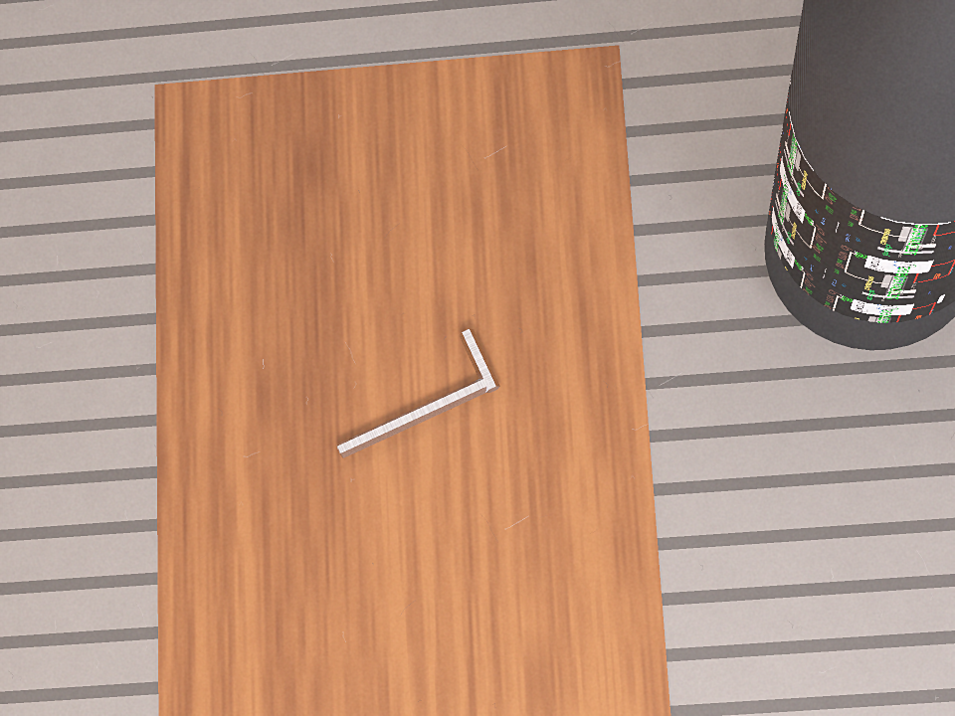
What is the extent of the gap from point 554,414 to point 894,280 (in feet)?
0.522

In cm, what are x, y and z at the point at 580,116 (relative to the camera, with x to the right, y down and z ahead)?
(4.4, -10.2, 81.8)

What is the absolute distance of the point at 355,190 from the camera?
818mm

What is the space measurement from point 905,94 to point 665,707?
29.4cm

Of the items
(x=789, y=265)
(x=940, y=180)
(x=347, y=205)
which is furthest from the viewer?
(x=347, y=205)

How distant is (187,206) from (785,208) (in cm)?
26.5

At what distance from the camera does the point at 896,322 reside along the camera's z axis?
0.743 m

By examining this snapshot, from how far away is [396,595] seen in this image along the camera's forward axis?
77.1 centimetres

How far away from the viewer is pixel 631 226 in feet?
2.635

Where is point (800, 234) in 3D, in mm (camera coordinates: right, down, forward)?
(118, -45, 702)

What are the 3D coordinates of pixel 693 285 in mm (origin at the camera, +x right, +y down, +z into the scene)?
(89, -30, 795)

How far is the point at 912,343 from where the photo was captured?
77.9cm

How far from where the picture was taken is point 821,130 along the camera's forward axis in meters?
0.608

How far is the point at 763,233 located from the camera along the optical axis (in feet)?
2.618

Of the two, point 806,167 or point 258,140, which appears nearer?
point 806,167

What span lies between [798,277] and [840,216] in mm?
92

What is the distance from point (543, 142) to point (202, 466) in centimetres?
19.8

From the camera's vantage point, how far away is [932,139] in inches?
22.16

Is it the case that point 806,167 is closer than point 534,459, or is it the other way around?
point 806,167

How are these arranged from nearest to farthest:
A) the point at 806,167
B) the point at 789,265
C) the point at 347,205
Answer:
the point at 806,167, the point at 789,265, the point at 347,205

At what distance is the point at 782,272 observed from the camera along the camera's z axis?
0.761 meters

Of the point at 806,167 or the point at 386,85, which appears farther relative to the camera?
the point at 386,85

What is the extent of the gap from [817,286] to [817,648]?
142 millimetres
